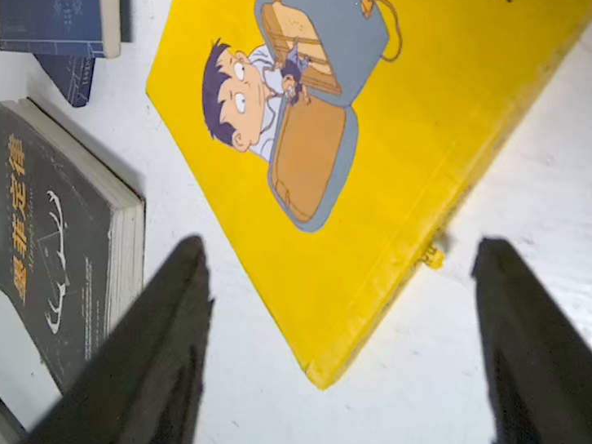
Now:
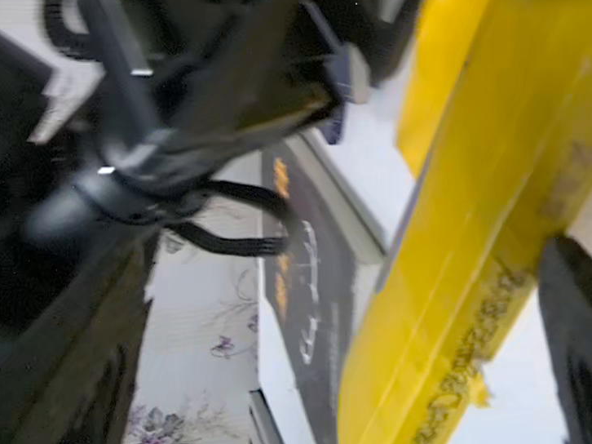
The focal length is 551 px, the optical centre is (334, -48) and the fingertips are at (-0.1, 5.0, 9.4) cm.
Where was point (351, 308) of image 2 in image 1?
[107, 254]
